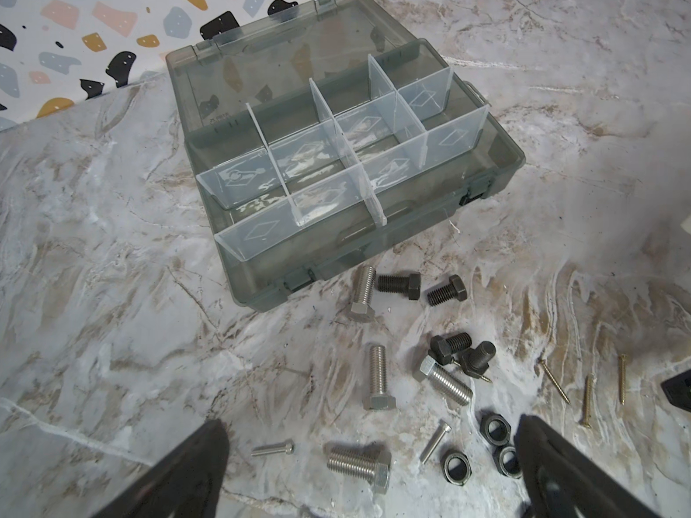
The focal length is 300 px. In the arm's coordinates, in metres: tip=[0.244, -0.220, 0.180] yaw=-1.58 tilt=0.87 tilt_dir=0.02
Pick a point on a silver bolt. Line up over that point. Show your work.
Silver bolt: pixel (345, 462)
Where the gripper would land: (378, 420)
Offset right in the image ≈ -0.026 m
Offset up in the image ≈ -0.028 m
Image right, in the arm's axes = (cos(yaw), sin(yaw)) = (cos(-1.58), sin(-1.58)) = (-0.009, -1.000)
Image up, in the arm's axes = (-sin(yaw), cos(yaw)) = (1.000, -0.009)
Move = offset right × image right + offset up × image up = -0.026 × (-0.009, -1.000) + (-0.028) × (1.000, -0.009) = (-0.028, 0.026) m
Goal = tip + move = (0.244, -0.220) + (-0.028, 0.026) = (0.216, -0.194) m
Length of the move = √((-0.028)² + 0.026²) = 0.038 m
Lined up to begin with (within 0.02 m)? 0.038 ≥ 0.02, so no
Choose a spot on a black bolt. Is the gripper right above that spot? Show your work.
Black bolt: pixel (389, 284)
Where the gripper would land: (378, 420)
Offset right in the image ≈ 0.012 m
Offset up in the image ≈ 0.110 m
Image right, in the arm's axes = (cos(yaw), sin(yaw)) = (cos(-1.58), sin(-1.58)) = (-0.009, -1.000)
Image up, in the arm's axes = (-sin(yaw), cos(yaw)) = (1.000, -0.009)
Move = offset right × image right + offset up × image up = 0.012 × (-0.009, -1.000) + 0.110 × (1.000, -0.009) = (0.110, -0.013) m
Goal = tip + move = (0.244, -0.220) + (0.110, -0.013) = (0.354, -0.233) m
Length of the move = √(0.110² + (-0.013)²) = 0.111 m
Lined up (within 0.02 m)? 0.111 ≥ 0.02, so no
